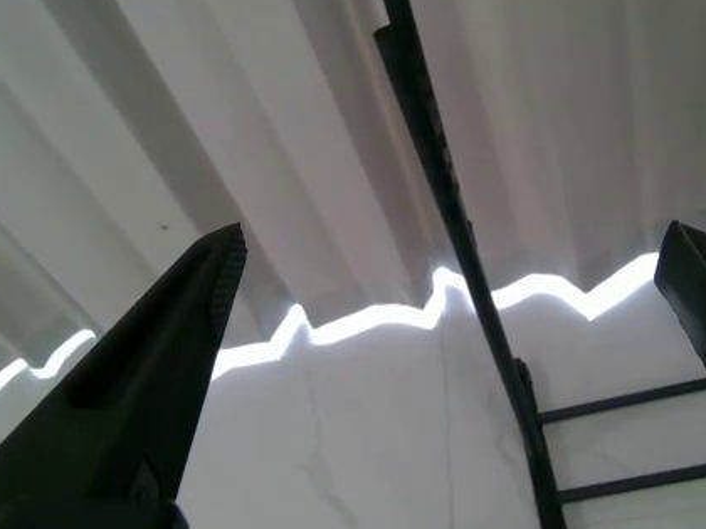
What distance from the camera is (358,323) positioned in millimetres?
1180

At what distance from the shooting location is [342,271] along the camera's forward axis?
3.608 feet

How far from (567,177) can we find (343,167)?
1.255 ft

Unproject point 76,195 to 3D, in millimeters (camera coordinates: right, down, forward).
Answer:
(-478, -121, 999)

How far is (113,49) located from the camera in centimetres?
85.7

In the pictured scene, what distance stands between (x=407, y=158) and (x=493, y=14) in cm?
29.7

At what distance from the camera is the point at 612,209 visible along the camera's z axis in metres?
0.91

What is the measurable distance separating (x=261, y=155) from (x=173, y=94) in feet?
0.53

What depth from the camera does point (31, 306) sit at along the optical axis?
1433 millimetres

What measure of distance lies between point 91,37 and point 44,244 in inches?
16.68

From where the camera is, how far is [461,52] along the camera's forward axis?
81.4 centimetres

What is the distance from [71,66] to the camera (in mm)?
861

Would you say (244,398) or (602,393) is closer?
(602,393)

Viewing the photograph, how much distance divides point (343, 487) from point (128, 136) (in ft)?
2.29

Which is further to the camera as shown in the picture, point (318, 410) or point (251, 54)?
point (318, 410)

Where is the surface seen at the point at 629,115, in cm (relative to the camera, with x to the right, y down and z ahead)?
(43.2, -23.4, 81.1)

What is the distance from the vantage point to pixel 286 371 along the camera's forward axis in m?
1.20

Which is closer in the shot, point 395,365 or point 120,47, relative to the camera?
point 120,47

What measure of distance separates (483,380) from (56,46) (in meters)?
0.88

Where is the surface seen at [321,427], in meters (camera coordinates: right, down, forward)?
(-0.057, 0.315, 1.074)

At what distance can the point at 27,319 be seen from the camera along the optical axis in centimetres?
144.2
